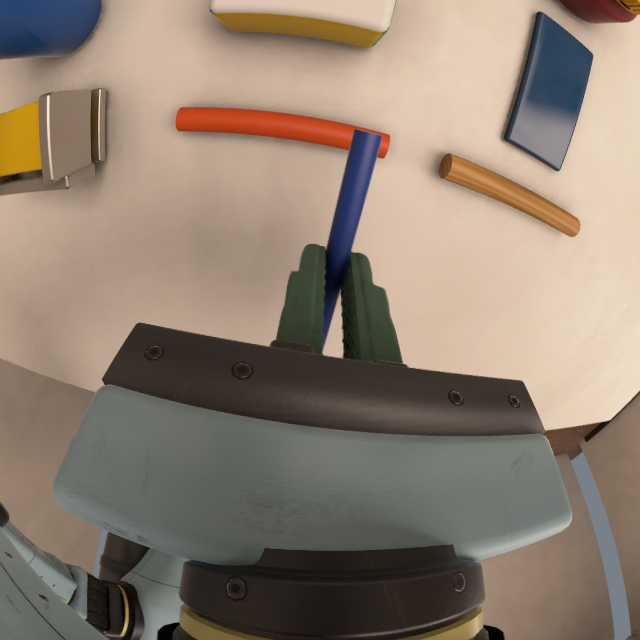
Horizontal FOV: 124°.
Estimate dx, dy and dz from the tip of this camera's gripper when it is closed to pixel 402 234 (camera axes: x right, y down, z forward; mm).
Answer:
(58, -39, 71)

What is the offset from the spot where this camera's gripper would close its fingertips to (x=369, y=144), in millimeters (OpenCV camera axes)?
(13, -41, -49)

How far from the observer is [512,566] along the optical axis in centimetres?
171.1

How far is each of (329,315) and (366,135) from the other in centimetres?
9.2

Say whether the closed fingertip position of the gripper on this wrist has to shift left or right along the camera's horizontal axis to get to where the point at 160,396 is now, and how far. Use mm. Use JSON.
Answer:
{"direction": "left", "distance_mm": 38}

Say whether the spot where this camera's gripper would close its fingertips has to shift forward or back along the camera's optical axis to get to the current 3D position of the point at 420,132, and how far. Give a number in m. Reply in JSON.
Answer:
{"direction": "forward", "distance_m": 0.019}

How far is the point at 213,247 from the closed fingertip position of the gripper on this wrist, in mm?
125

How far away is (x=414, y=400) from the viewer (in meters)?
0.063

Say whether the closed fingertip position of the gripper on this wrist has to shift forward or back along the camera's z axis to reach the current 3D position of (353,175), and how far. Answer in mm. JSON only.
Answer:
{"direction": "back", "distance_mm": 40}

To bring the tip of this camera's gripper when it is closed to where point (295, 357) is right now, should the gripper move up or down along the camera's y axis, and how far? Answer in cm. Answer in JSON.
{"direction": "down", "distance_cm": 3.7}

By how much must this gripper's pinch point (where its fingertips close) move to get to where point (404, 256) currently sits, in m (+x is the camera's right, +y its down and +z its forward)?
(0.063, -0.024, 0.084)

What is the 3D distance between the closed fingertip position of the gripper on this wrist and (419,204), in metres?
0.106

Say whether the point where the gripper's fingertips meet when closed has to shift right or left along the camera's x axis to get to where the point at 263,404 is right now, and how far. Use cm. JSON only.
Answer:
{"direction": "left", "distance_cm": 1.8}

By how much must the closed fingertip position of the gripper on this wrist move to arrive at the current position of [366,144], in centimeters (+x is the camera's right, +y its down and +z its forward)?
(1.1, -4.1, -4.9)

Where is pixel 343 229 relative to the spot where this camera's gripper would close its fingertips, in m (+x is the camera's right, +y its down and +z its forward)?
(0.004, -0.012, -0.025)

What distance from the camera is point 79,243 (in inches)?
8.38

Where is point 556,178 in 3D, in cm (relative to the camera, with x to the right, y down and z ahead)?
(20.5, -12.2, 17.7)

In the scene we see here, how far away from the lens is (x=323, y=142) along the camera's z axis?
0.164 metres
